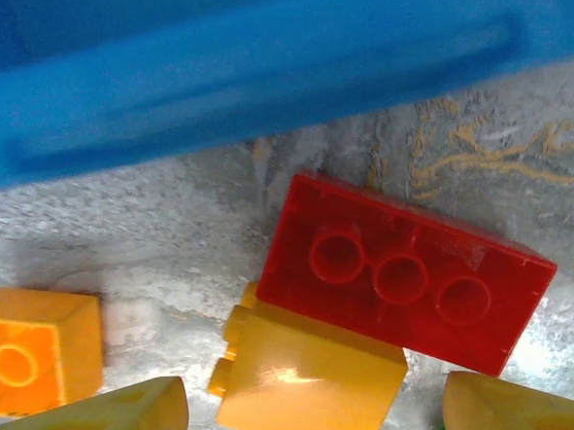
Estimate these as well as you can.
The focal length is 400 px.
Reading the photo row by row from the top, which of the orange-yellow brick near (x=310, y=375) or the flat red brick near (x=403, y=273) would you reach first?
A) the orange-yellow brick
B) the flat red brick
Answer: B
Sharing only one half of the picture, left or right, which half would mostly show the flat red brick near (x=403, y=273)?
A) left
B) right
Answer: B
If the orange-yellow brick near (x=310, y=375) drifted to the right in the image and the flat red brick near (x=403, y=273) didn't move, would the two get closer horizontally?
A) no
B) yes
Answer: B
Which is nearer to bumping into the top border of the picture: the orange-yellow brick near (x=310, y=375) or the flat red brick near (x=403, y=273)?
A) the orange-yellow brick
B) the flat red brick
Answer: B
